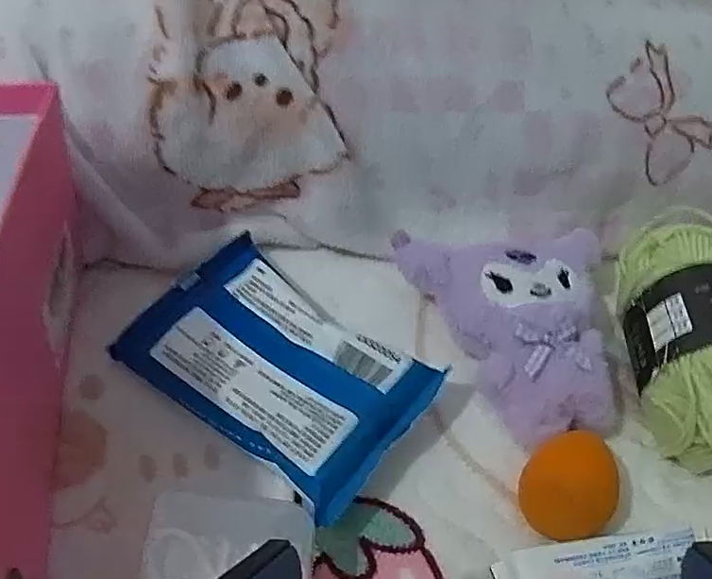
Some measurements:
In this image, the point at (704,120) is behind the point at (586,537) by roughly 3 inches.
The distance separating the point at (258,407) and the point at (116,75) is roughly 6 inches.
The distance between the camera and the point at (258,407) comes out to 10 inches.
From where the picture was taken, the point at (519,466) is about 11 inches away.
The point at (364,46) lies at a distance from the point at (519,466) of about 8 inches.
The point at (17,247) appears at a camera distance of 8 inches.
